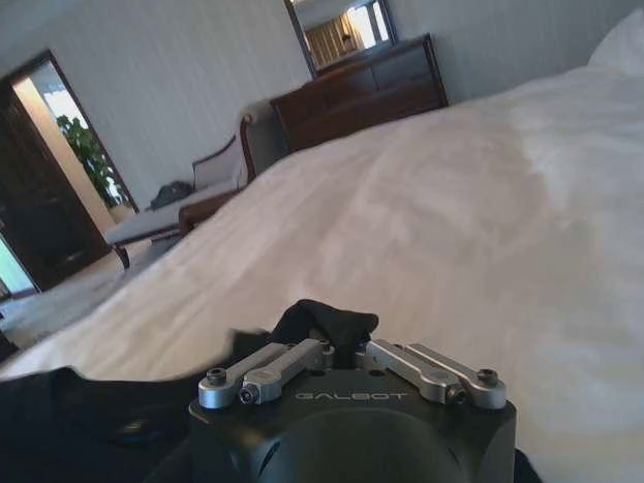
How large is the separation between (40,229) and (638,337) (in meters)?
4.885

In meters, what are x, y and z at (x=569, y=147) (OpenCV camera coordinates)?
(0.301, -0.115, 0.493)

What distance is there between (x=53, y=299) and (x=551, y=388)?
417.7 cm

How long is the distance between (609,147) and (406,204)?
239 mm

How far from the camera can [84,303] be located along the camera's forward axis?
119.92 inches

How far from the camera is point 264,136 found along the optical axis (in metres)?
2.886

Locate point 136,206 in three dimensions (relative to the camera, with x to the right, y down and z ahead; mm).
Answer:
(-1899, -362, 4110)

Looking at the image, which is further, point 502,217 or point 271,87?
point 271,87

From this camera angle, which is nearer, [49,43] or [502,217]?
[502,217]

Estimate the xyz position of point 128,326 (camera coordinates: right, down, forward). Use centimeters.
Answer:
(-25.9, 11.4, 53.5)

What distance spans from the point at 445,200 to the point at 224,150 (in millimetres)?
3207

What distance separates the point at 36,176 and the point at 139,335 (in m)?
4.564

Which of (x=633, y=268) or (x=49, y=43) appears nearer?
(x=633, y=268)

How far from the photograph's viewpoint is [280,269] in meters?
0.520

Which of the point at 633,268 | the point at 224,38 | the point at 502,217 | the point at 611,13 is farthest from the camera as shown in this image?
the point at 224,38

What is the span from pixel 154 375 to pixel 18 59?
182.64 inches

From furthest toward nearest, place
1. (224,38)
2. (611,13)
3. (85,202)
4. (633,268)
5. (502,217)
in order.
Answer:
(85,202), (224,38), (611,13), (502,217), (633,268)

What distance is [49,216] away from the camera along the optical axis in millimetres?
4138

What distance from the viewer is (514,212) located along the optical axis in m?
0.421

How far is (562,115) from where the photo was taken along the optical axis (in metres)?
0.655

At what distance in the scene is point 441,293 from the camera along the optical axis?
34.5 centimetres

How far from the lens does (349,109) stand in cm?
269.8

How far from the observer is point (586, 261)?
0.307m
